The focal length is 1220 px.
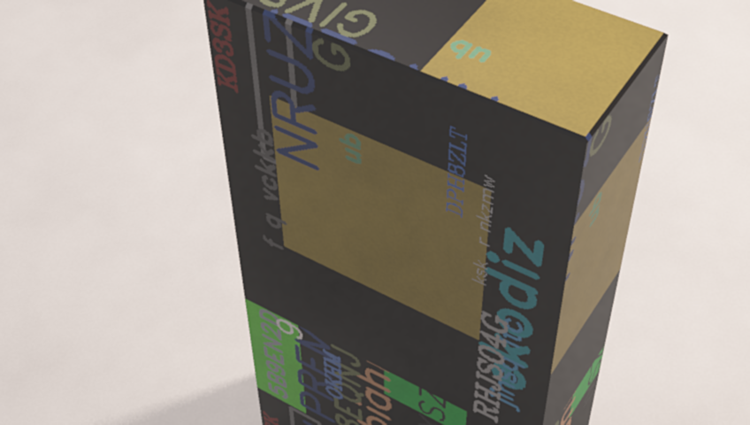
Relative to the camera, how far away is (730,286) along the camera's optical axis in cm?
42.1

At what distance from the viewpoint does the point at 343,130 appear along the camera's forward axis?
10.41 inches

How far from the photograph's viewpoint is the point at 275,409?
36.9cm

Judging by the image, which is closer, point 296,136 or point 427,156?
point 427,156

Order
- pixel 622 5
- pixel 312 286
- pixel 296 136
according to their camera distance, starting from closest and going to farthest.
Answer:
pixel 296 136 < pixel 312 286 < pixel 622 5

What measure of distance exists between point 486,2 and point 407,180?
4.1 cm

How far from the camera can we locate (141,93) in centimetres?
49.4

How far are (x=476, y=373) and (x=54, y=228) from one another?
20.6 cm

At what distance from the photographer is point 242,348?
15.94 inches

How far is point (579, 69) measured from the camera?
240 mm

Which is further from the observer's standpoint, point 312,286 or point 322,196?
point 312,286

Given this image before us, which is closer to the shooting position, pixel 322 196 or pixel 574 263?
pixel 574 263

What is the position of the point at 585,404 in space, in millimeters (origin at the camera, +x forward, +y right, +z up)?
(334, 58, -52)

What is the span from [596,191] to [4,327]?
0.240 metres

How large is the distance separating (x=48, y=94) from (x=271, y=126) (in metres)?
0.244

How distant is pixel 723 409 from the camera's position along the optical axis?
1.267 feet

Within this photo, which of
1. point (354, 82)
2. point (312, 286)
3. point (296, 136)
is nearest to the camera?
point (354, 82)

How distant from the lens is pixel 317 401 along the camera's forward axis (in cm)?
35.0

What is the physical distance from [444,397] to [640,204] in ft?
0.547

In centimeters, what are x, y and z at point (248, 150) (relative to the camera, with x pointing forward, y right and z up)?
(29.0, -3.0, 1.5)

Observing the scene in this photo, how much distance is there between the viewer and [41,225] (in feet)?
1.458

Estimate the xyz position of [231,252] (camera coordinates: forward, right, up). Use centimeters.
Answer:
(43.4, -5.1, -1.4)

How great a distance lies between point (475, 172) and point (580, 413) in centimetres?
11.0
